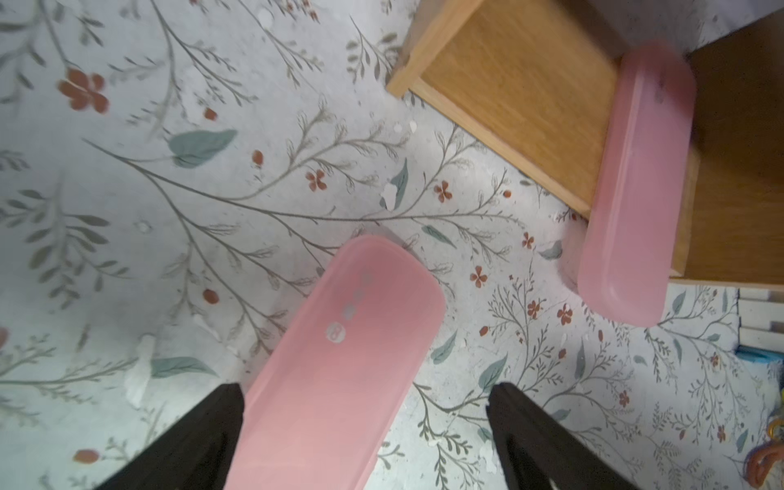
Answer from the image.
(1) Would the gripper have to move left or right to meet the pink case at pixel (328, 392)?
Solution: Left.
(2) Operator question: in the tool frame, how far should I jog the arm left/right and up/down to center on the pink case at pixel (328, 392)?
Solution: 2.5 cm to the left, 4.7 cm down.
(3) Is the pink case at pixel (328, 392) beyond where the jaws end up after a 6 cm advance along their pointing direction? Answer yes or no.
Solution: No.
